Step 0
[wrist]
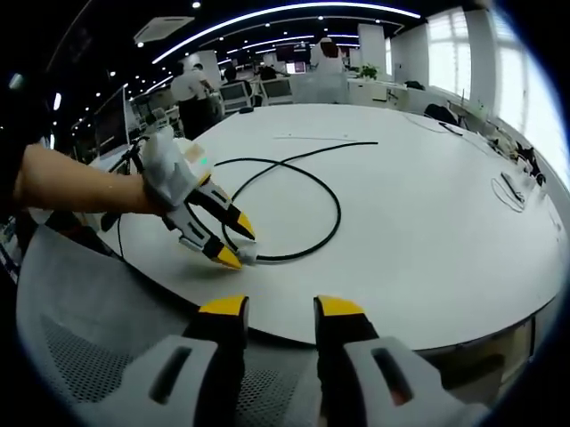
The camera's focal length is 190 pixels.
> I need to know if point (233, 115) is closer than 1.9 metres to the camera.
Yes
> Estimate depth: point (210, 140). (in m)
0.727 metres
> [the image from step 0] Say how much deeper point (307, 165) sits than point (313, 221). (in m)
0.137 metres
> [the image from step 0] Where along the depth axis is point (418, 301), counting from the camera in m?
0.188 metres
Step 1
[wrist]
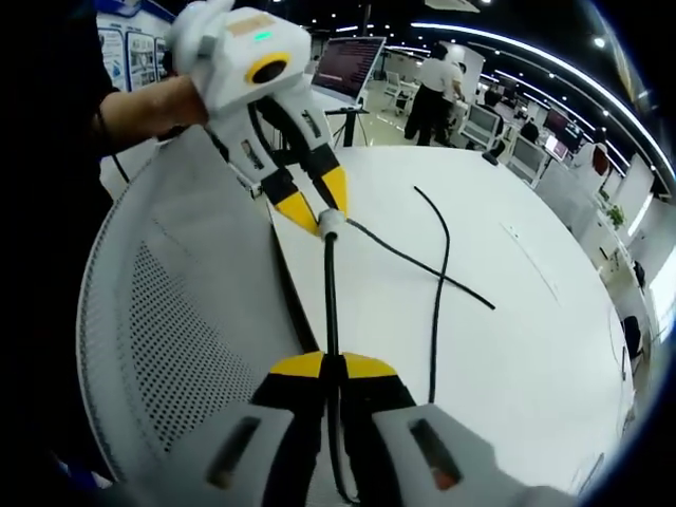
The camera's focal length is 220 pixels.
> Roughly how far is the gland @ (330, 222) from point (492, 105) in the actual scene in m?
2.957 metres
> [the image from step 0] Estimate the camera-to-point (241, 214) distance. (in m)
0.278 metres
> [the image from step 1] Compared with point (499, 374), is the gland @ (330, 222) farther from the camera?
No
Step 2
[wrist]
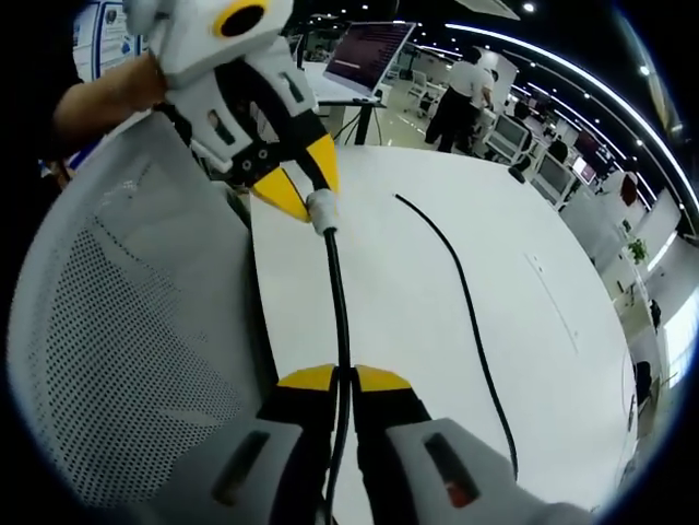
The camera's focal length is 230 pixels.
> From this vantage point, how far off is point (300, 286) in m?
0.294 metres
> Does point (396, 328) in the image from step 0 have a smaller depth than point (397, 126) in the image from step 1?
Yes
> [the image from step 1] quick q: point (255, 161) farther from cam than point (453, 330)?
No
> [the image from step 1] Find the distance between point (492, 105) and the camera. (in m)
1.689 metres
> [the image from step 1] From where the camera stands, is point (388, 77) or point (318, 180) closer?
Point (318, 180)
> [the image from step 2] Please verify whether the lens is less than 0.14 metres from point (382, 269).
No
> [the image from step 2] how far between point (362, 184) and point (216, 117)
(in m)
0.381 metres
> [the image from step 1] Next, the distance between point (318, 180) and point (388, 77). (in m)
4.770 metres
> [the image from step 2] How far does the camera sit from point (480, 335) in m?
0.294 metres
